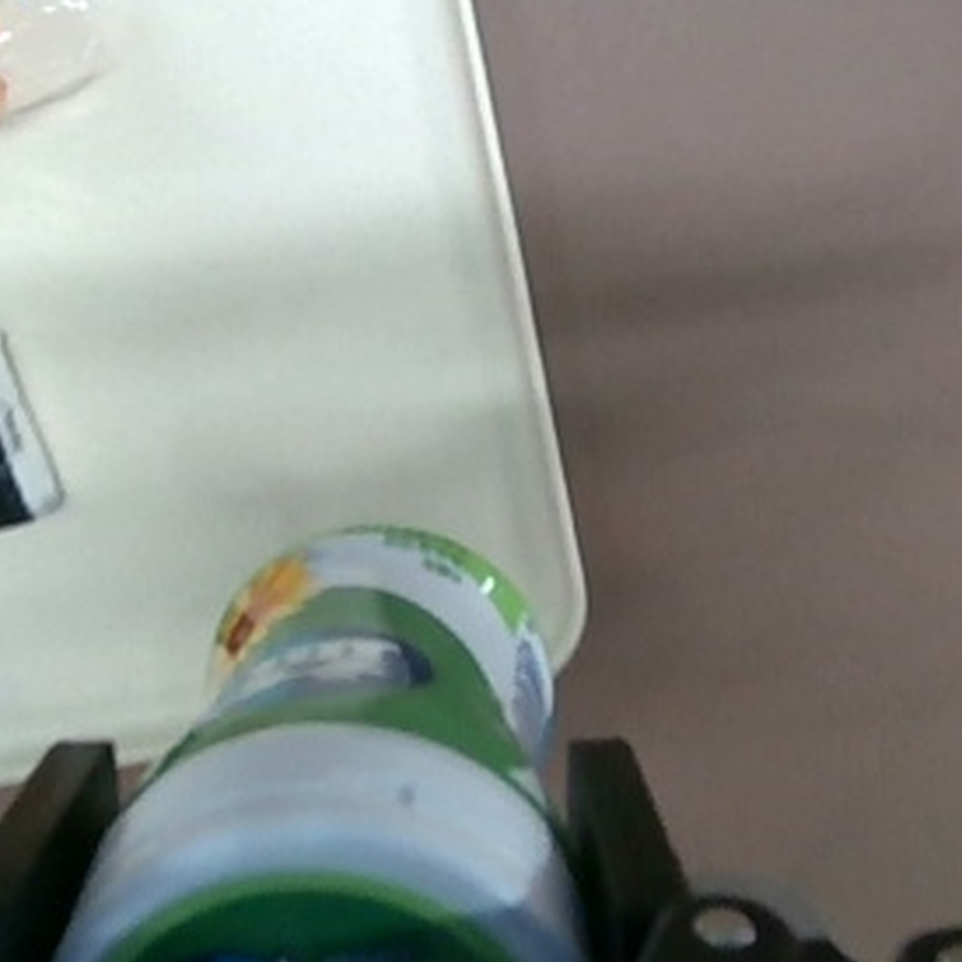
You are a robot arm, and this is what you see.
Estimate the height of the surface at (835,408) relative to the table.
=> ~0.000 m.
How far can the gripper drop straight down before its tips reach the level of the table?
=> ~0.244 m.
